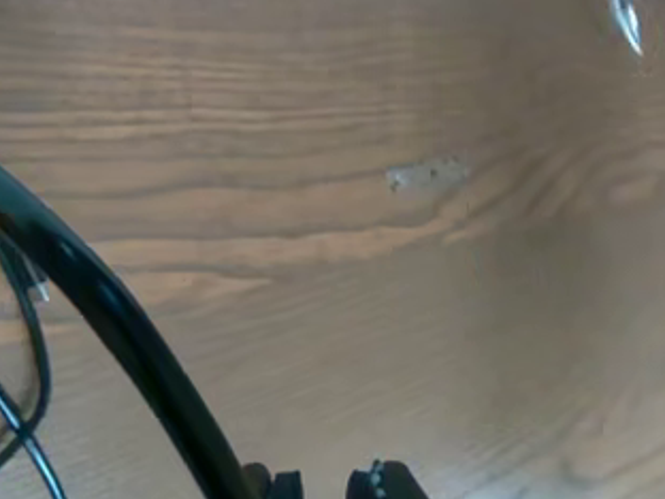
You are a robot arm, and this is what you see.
- What is the depth value of pixel <661, 463>? In mm, please.
- I'd say 631 millimeters.
- What is the depth value of pixel <101, 246>? In mm, please.
- I'd say 297 millimeters.
- What is the depth value of pixel <295, 54>? In mm, please.
- I'd say 381 millimeters.
- What is the depth value of pixel <446, 218>? In mm, please.
- I'd say 455 millimeters.
- What is the depth value of pixel <602, 99>? In mm, please.
- I'd say 615 millimeters.
- What is the depth value of pixel <420, 58>? In mm, please.
- I'd say 453 millimeters.
- Need depth of pixel <3, 299> from the camera. In mm, please.
- It's roughly 268 millimeters from the lens.
